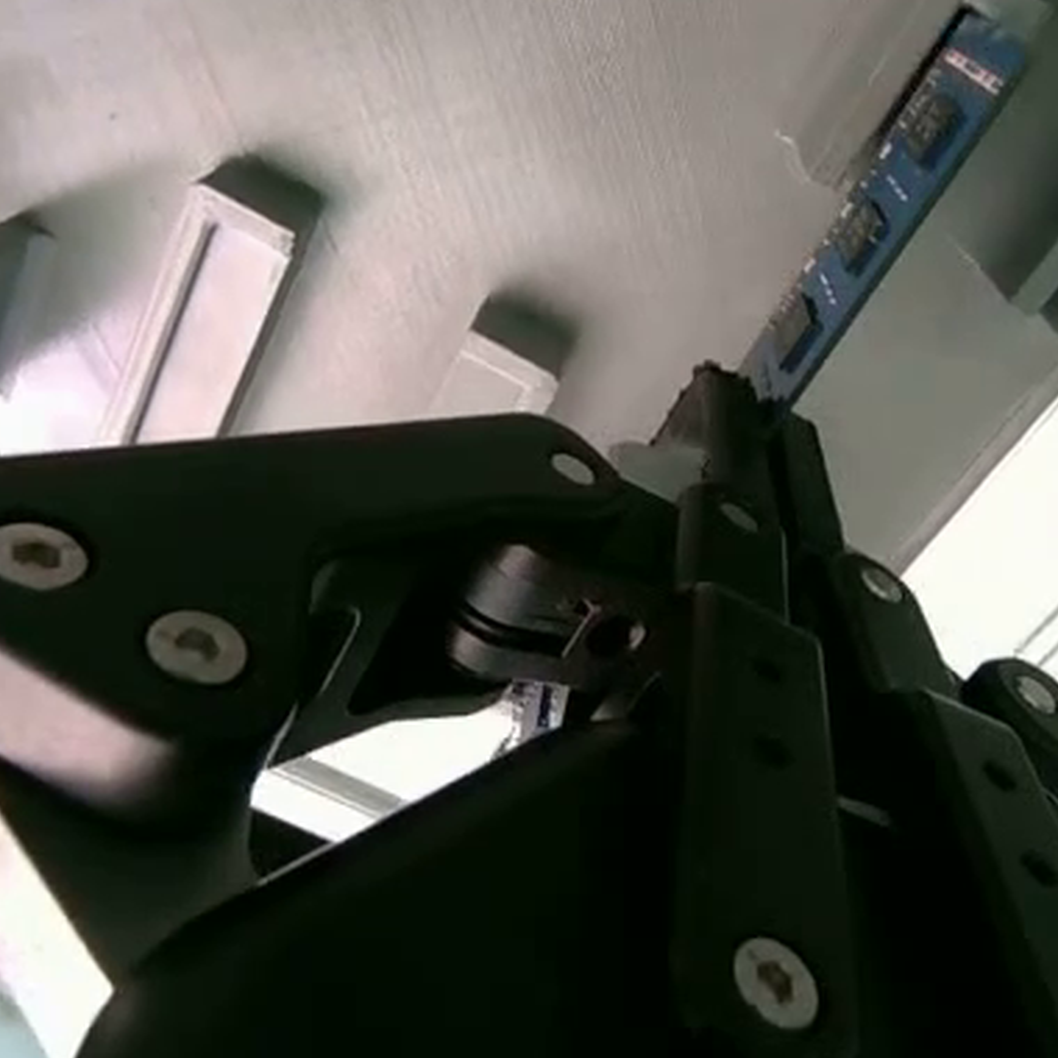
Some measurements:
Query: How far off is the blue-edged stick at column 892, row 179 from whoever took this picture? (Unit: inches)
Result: Looks like 6.0 inches.
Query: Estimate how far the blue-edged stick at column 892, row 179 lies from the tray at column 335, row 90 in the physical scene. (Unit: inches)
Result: roughly 3.5 inches
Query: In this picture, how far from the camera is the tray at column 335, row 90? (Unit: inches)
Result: The depth is 6.8 inches.
